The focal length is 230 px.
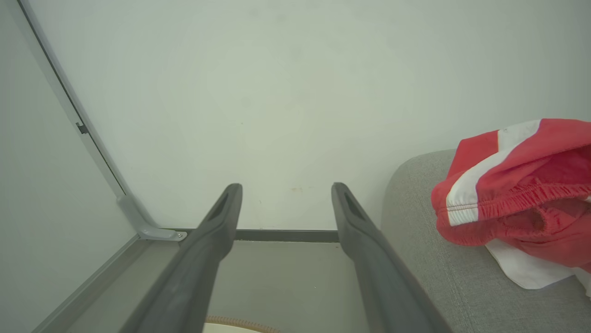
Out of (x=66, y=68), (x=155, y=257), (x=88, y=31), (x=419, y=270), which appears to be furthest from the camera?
(x=155, y=257)

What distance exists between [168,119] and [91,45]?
260 mm

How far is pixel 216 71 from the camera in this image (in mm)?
530

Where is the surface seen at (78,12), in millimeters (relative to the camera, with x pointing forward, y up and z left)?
(514, 420, 537)

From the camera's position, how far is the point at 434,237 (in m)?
0.291

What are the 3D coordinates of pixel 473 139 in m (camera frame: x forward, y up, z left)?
(0.264, 0.052, -0.210)

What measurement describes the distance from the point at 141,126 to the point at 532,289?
0.856 meters

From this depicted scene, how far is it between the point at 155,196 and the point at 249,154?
1.392 ft

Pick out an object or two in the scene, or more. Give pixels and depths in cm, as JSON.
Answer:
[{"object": "clothing", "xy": [517, 184], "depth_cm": 17.4}]

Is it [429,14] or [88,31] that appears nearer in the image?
[429,14]

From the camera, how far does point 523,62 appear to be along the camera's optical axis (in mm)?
391

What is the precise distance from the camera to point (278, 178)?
0.650 m

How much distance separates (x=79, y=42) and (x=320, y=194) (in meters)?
0.759

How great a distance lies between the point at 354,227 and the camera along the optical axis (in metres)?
0.084

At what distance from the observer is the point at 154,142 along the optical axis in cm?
67.7

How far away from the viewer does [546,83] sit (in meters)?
0.397

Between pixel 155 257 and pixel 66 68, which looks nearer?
pixel 66 68

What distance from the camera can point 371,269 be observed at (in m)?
0.069
